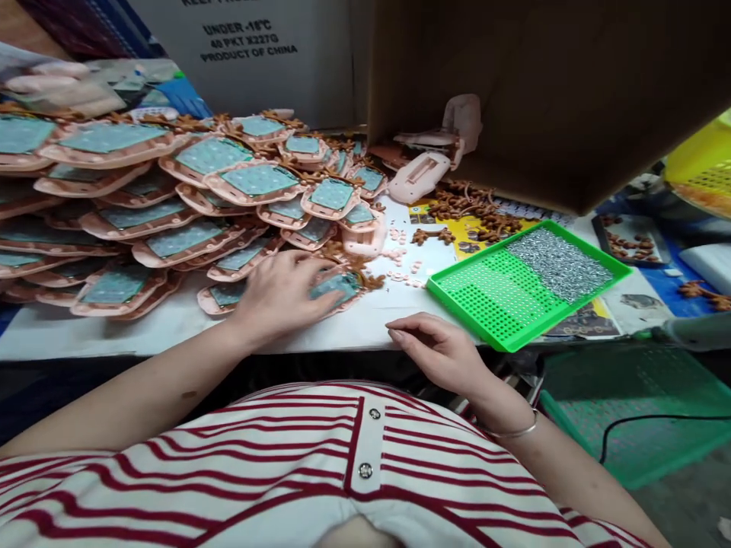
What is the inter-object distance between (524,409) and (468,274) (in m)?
0.207

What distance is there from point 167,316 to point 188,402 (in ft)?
0.537

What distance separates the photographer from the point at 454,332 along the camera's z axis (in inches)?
9.16

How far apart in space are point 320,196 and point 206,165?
12.5 cm

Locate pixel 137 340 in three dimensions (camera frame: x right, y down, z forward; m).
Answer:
(-0.280, 0.108, 0.319)

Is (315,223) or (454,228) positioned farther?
(454,228)

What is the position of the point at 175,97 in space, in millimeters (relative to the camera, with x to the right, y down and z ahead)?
(-441, -547, 602)

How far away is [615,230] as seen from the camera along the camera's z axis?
1.286 ft

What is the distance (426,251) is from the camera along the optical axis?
379mm

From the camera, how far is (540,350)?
15.97 inches

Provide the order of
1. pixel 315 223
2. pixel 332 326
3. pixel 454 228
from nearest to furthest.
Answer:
pixel 332 326, pixel 315 223, pixel 454 228

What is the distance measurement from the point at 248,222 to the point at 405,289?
234mm

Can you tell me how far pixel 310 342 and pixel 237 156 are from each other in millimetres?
312

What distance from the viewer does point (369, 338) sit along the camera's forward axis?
0.305 m

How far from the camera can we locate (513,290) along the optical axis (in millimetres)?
329

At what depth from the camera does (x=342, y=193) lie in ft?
1.115

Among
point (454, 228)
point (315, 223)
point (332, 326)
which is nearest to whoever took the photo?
point (332, 326)

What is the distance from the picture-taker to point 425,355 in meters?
0.230

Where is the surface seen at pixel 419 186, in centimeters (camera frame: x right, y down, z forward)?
(9.3, -19.8, 41.4)

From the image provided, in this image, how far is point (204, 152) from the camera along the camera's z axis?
285 mm

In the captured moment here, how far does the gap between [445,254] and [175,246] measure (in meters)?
0.348

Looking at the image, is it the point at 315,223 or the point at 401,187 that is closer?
the point at 315,223

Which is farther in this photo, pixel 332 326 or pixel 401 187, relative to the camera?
pixel 401 187
